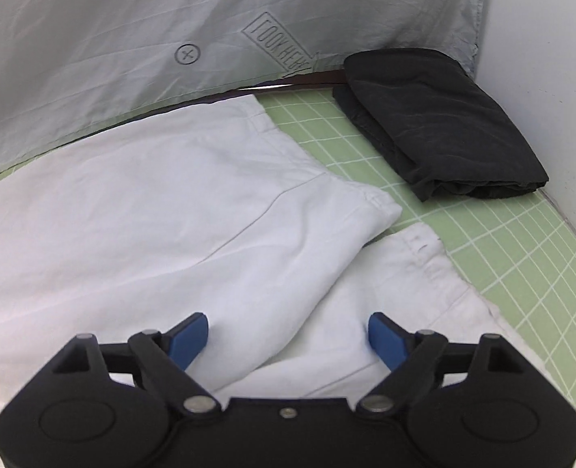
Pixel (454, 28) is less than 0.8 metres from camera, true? Yep.
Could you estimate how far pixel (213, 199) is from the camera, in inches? 9.8 inches.
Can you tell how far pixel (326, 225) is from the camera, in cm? 21.9 centimetres.
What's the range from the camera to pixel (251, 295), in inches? 7.0 inches.
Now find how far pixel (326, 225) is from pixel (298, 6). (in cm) 27.5 centimetres.
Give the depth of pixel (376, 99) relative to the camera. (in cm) 33.1 centimetres.
